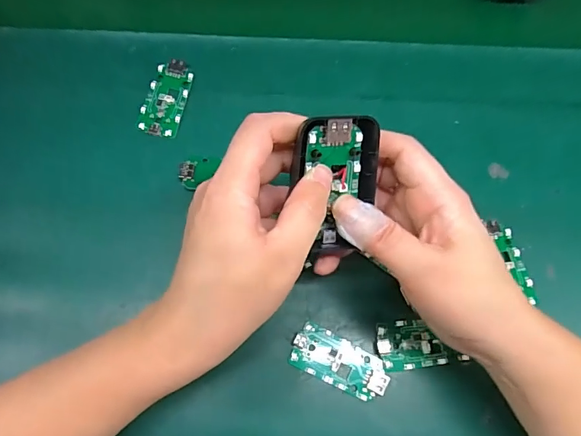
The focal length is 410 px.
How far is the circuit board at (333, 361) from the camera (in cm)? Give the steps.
Opposite edges: (293, 339), (387, 386)
True size ≈ 7.0 cm
Size in pixels = √((387 − 293)² + (386 − 339)²) = 105 px
Depth = focal length × true size ÷ size in pixels = 410 × 7.0 ÷ 105 = 27.3 cm
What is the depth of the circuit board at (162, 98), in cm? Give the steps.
Opposite edges: (177, 59), (154, 135)
True size ≈ 6.2 cm
Size in pixels = √((177 − 154)² + (135 − 59)²) = 79 px
Depth = focal length × true size ÷ size in pixels = 410 × 6.2 ÷ 79 = 32.2 cm
